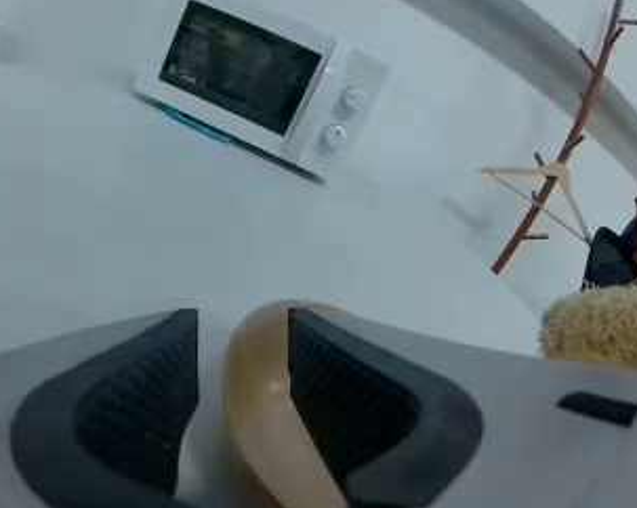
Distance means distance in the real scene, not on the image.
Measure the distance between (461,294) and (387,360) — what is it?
0.434 metres

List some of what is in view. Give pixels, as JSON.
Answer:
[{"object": "scrubber", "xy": [635, 326]}]

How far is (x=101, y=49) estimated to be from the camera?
0.781 metres

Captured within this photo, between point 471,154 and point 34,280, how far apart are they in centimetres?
127.2

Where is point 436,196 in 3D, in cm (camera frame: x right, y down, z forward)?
(44.5, -20.0, 118.5)

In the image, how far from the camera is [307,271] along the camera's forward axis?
310mm

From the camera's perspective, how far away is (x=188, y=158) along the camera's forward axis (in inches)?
14.98

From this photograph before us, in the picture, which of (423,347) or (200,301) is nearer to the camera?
(200,301)

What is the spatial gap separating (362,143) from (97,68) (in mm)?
1009

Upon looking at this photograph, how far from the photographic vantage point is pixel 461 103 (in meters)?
1.015

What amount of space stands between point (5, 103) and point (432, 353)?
0.488 meters

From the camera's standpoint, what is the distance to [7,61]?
72.6 cm

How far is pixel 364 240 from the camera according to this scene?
46.5cm

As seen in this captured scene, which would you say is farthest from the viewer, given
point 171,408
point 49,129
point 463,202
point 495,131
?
point 463,202

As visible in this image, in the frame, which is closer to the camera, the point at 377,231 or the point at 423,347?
the point at 423,347

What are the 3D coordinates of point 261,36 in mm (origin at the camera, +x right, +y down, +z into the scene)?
(-86, -370, 451)

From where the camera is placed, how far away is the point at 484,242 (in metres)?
1.318

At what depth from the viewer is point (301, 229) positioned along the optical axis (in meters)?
0.383
